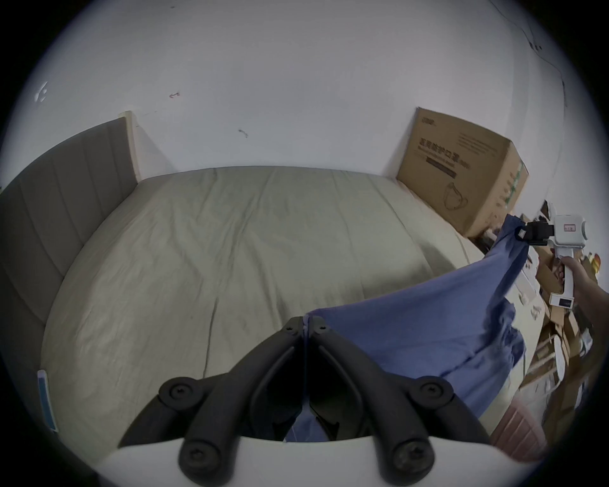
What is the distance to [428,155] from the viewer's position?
0.747 meters

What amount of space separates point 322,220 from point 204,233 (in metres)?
0.315

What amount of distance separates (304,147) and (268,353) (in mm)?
915

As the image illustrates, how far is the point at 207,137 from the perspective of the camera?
663 mm

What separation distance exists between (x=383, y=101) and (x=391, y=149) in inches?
11.78

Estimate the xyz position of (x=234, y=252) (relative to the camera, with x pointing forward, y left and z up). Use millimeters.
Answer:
(367, 149, -17)

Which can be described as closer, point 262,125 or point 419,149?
point 262,125

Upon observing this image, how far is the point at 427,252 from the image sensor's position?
45.8 centimetres

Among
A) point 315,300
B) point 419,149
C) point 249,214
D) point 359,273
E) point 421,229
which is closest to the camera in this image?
point 315,300

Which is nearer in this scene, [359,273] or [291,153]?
[359,273]

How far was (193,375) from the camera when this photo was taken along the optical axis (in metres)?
0.177

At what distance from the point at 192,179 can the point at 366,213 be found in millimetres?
702

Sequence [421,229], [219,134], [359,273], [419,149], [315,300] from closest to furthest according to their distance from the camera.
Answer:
[315,300], [359,273], [421,229], [219,134], [419,149]

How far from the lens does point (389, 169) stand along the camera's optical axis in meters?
0.993

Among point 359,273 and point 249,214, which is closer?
point 359,273

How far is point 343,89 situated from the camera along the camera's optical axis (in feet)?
2.088

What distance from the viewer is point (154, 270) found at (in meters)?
0.291

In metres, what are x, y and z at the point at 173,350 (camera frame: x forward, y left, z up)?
(0.194, 0.199, -0.161)

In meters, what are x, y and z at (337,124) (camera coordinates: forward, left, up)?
(0.759, -0.164, 0.597)

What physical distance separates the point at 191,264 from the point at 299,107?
0.783m

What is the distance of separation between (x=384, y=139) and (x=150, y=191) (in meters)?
1.196

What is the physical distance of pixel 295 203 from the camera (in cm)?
55.6

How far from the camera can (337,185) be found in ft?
2.361
